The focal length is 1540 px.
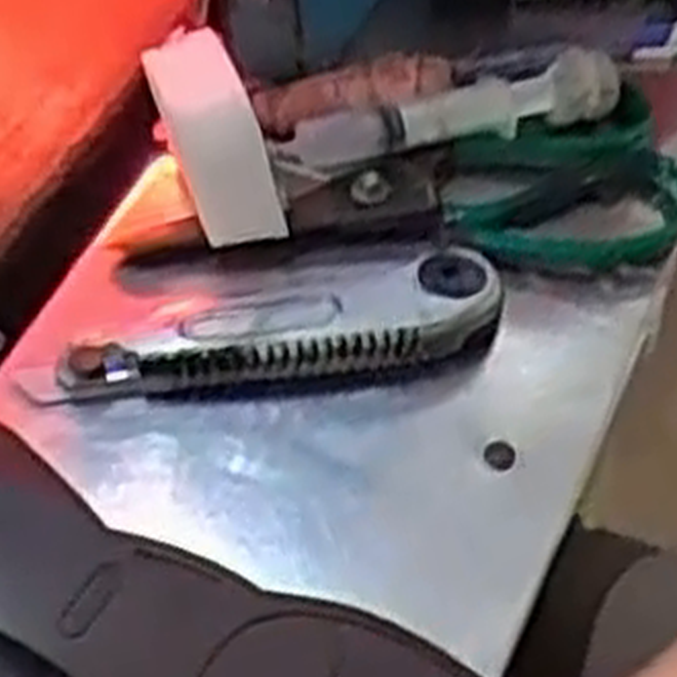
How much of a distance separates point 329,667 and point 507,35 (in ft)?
1.014

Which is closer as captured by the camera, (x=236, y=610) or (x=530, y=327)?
(x=236, y=610)

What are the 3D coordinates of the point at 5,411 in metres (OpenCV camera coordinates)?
(-0.113, 0.025, 0.523)

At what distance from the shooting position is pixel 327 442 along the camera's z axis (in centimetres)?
50.4

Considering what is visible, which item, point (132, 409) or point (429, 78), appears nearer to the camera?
point (132, 409)

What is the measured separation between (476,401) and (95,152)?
0.635ft

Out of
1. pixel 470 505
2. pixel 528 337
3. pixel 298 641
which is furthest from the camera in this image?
pixel 528 337

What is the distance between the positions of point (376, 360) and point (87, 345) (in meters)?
0.096

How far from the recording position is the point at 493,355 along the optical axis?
53.4 centimetres

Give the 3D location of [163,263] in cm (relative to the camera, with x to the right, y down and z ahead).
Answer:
(-6.3, -2.7, 55.9)

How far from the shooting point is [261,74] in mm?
606

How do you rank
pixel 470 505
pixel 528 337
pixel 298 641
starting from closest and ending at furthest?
pixel 298 641
pixel 470 505
pixel 528 337

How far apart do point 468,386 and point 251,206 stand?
0.327 ft

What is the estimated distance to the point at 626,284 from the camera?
55.8 cm

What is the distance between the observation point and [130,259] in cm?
56.2

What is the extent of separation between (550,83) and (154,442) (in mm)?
216

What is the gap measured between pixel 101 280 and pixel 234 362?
0.243 ft

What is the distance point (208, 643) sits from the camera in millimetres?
405

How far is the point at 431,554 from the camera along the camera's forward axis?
1.558 ft

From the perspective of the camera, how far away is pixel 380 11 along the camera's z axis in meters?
0.667

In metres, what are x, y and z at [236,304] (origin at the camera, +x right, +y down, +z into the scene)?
(-0.034, -0.011, 0.520)

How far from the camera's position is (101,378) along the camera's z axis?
0.512 meters
